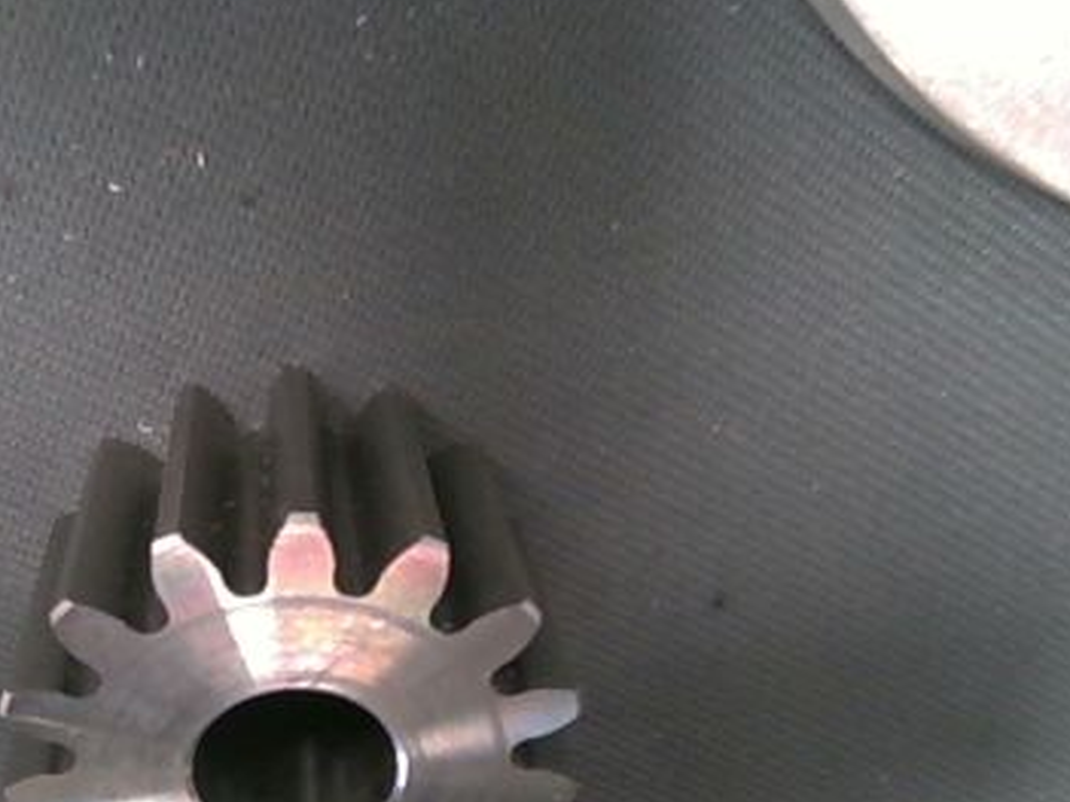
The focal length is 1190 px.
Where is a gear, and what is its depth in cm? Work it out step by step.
Position in the image: (230, 766)
Edges: (18, 770), (526, 578)
Span in the image = √((526 - 18)² + (770 - 578)²) = 543 px
Physical span ≈ 3.9 cm
Distance from the camera = focal length · physical span / span in the image = 1190 · 3.9 / 543 = 8.5 cm
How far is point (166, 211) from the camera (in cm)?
8.9
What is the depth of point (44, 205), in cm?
8.8
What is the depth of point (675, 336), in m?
0.098
